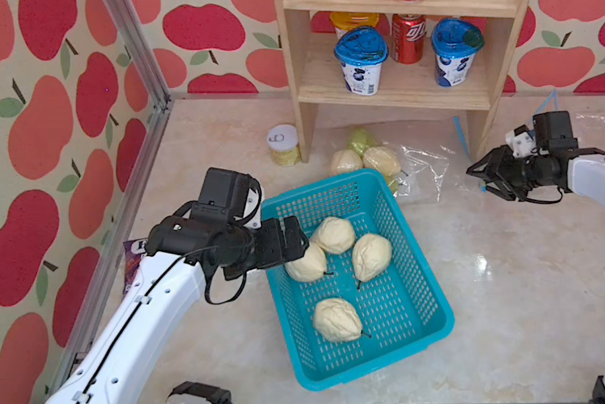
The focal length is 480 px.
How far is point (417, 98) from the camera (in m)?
0.939
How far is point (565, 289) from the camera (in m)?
0.917
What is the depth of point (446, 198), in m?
1.016
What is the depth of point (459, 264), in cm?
95.6
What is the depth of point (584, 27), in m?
1.123
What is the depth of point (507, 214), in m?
1.019
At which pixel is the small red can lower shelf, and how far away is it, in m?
(407, 32), 0.922 m
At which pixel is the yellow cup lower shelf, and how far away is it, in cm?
(342, 22), 93.2 cm
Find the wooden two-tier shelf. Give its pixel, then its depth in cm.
(410, 88), 95.5 cm
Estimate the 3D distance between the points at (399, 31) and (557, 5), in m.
0.403
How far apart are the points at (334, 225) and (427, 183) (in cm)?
21.5
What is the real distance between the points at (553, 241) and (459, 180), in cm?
22.3
